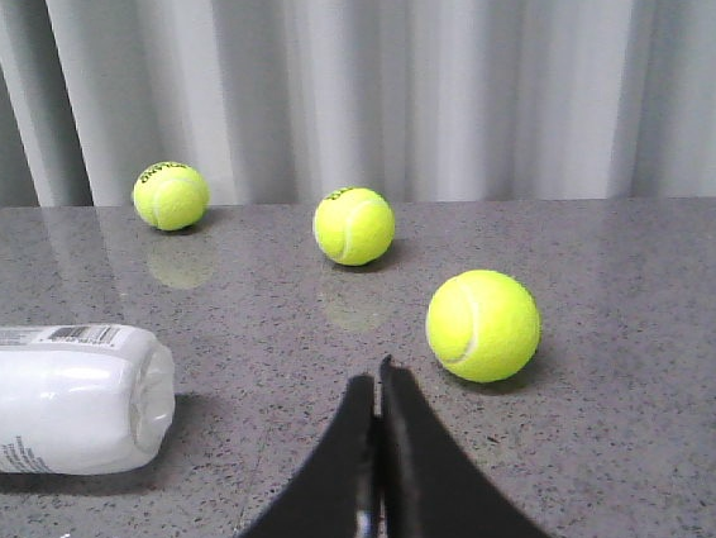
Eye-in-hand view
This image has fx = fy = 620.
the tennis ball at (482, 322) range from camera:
352 millimeters
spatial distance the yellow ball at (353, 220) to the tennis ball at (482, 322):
181 millimeters
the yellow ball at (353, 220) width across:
67 millimeters
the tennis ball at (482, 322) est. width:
67 millimeters
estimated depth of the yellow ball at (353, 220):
502 millimeters
